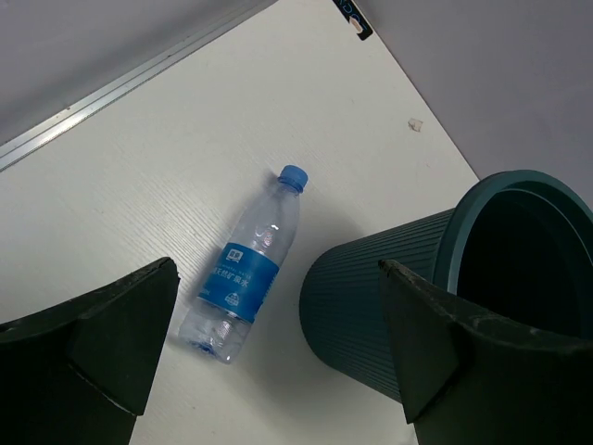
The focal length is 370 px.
When handing tools across in bottom-to-top image order, which of the blue label at <242, 277> or the blue cap at <293, 175> passes over first?
A: the blue cap B: the blue label
Answer:
B
Which of the blue cap at <293, 175> or the blue-labelled bottle at <220, 315> would a wiper moving upward from the image's bottom border reach sooner?
A: the blue-labelled bottle B: the blue cap
Answer:
A
